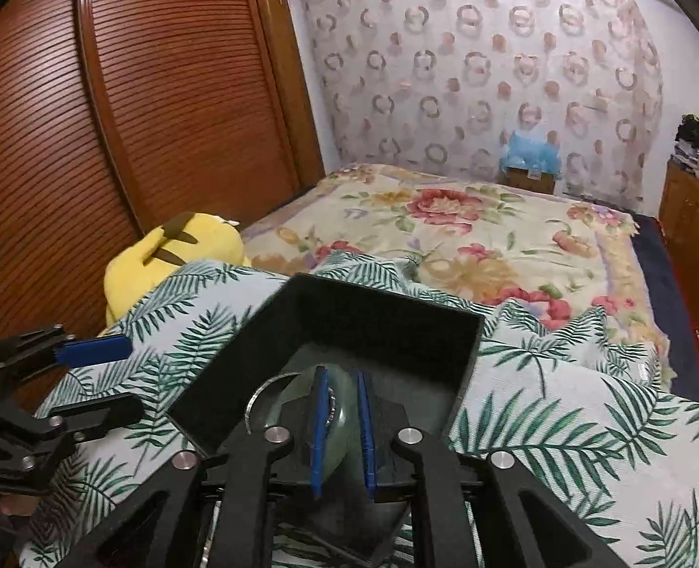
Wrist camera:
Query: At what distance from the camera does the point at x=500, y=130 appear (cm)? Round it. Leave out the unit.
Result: 149
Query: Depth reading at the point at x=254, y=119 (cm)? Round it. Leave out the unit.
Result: 100
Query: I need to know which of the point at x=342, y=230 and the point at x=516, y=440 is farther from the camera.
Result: point at x=342, y=230
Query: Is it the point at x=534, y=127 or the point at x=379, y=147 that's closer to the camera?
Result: point at x=534, y=127
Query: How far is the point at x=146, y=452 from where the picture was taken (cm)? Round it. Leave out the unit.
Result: 16
